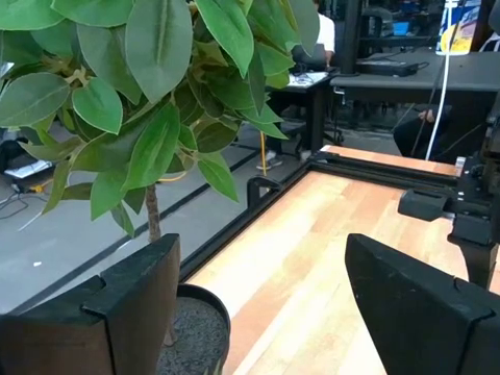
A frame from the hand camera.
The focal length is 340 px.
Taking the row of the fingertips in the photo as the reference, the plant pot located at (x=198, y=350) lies below it.
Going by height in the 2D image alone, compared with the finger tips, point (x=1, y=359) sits lower.
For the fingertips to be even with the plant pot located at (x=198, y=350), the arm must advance 0.144 metres.
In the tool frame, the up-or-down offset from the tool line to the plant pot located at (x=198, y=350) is 0.187 metres down.
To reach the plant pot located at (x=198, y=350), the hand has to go left.
